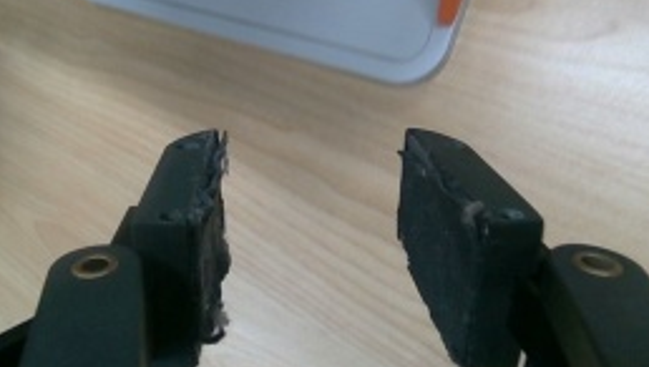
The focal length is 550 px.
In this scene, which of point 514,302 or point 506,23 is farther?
point 506,23

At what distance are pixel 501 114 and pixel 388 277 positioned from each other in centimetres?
9.1

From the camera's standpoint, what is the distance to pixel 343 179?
0.902ft

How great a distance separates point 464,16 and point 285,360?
19.0 cm

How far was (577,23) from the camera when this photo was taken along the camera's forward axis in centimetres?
23.9

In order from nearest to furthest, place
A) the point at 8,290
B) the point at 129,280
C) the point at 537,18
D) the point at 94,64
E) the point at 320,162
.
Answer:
the point at 129,280 < the point at 537,18 < the point at 320,162 < the point at 94,64 < the point at 8,290

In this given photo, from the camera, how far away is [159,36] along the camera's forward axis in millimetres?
315

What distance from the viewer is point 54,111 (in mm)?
345

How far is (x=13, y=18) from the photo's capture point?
36.1 cm

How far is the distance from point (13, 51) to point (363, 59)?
26.0 cm

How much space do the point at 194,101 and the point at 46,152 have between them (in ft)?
0.398

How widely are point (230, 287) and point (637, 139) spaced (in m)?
0.203

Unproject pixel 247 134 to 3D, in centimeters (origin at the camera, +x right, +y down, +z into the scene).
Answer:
(-4.2, -2.7, 29.4)

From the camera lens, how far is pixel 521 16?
24.6cm

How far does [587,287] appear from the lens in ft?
0.225

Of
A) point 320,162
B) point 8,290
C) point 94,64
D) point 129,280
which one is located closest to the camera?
point 129,280

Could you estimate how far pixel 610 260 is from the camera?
0.244ft

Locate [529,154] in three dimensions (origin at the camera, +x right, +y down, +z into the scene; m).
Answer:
(0.088, -0.013, 0.246)

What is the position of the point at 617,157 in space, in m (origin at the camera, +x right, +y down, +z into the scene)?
(0.118, -0.011, 0.234)

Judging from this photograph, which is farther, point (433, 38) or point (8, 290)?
point (8, 290)

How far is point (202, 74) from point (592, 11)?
0.637 ft

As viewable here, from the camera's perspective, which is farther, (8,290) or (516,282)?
(8,290)

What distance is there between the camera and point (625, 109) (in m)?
0.233
